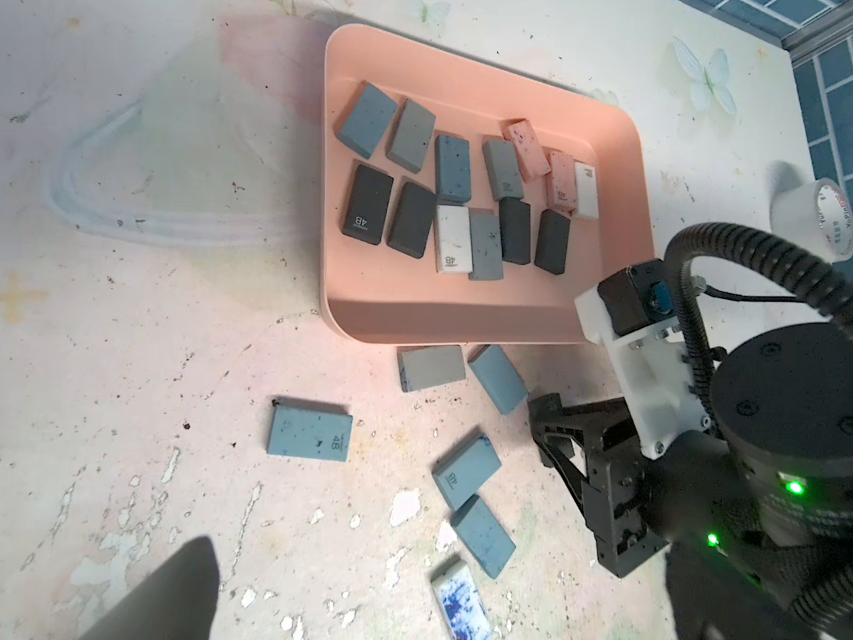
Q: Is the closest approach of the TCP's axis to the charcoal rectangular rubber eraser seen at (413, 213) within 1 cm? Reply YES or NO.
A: NO
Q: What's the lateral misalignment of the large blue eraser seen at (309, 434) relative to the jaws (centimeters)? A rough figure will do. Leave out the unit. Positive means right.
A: -7
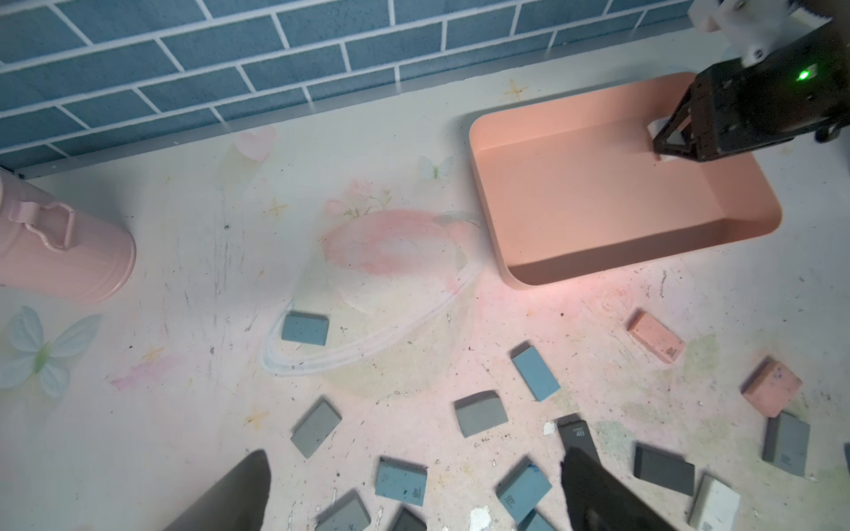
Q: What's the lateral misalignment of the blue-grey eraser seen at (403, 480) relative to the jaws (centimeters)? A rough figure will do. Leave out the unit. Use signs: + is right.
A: -1
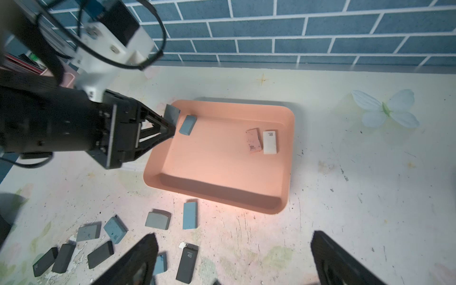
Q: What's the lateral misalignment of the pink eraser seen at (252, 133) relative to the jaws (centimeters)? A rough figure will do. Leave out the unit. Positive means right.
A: 5
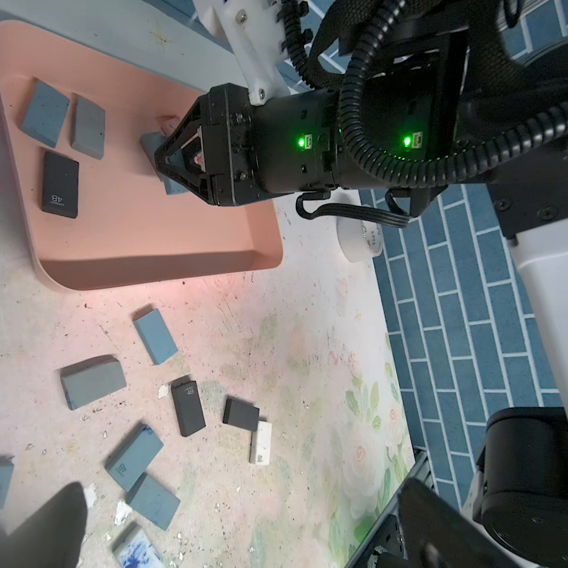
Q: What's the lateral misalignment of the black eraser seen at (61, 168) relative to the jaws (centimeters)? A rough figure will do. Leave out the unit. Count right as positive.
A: -15
